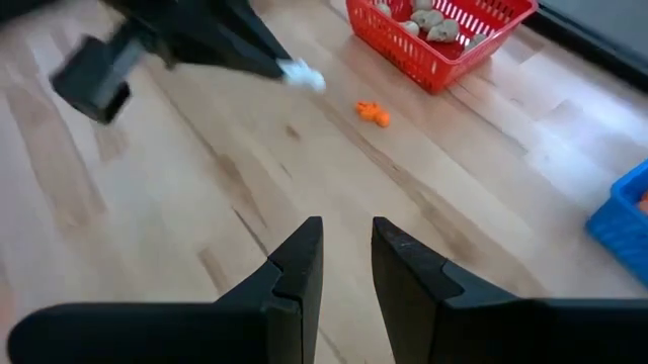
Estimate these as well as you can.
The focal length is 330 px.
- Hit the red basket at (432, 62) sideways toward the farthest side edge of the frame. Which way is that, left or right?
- left
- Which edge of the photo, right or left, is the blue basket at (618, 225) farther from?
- left
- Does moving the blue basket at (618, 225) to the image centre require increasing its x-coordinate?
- no
